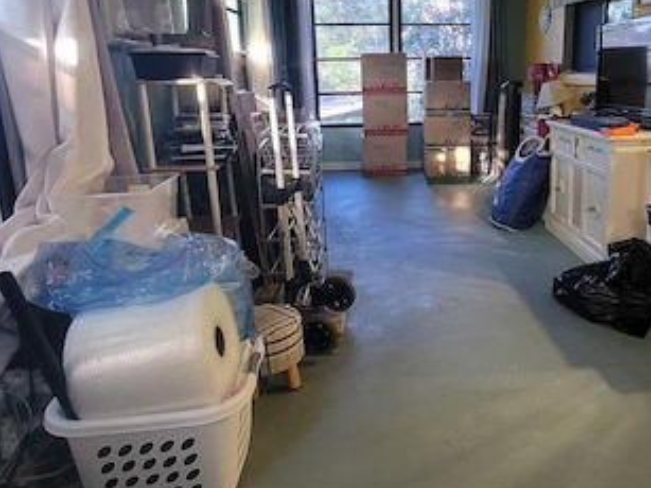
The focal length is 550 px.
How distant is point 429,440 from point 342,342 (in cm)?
77

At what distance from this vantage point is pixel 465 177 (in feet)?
19.0

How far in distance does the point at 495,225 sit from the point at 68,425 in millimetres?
3218

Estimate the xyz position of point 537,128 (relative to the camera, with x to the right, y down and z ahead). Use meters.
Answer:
(1.89, -1.02, 4.58)

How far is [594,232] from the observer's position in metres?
3.15

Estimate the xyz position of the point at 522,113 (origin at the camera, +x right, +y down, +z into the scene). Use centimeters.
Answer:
(206, -135, 540)

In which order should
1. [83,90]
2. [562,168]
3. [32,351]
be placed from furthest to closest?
[562,168] → [83,90] → [32,351]

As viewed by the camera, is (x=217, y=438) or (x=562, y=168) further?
(x=562, y=168)

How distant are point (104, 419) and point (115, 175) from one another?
1.16 m

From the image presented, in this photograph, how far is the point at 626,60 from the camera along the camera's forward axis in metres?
3.15

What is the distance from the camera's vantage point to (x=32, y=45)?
6.29 ft

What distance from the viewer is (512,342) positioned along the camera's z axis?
240 centimetres

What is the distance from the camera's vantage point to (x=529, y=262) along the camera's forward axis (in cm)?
332

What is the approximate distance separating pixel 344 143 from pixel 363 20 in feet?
4.78

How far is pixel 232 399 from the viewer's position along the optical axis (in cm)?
159

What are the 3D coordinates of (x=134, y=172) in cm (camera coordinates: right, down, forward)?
(-76, -31, 247)

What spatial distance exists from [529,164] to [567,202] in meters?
0.55

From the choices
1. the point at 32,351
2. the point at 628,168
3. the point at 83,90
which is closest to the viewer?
the point at 32,351

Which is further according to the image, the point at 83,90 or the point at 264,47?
the point at 264,47

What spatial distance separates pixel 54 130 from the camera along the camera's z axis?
6.63 ft

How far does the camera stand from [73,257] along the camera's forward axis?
1.79 meters

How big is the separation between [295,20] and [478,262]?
3980 millimetres

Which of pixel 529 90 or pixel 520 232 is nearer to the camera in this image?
pixel 520 232
